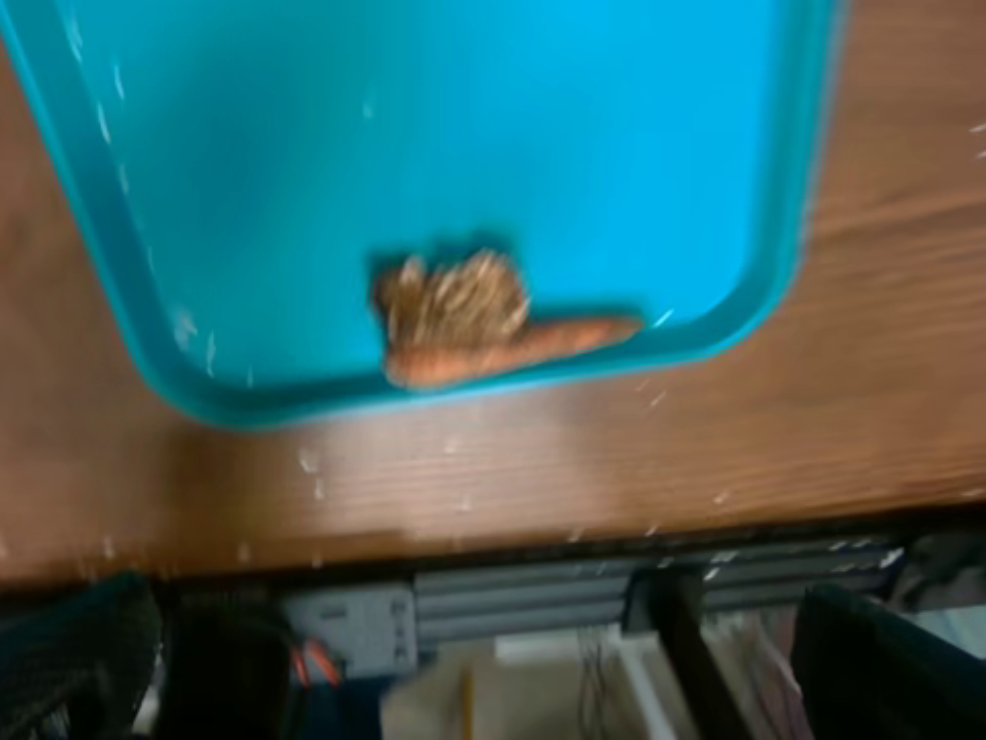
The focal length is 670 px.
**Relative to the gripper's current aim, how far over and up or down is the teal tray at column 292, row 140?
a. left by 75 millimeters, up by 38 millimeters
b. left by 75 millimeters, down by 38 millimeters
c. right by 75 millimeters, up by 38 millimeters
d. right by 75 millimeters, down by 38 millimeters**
a

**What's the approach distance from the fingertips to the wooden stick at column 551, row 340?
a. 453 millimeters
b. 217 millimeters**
b

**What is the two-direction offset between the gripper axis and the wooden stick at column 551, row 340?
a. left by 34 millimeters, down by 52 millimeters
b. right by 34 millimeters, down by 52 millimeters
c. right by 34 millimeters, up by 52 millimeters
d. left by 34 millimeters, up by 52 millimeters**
b

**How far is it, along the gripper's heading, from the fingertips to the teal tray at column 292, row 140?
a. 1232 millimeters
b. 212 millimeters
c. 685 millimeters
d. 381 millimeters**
b

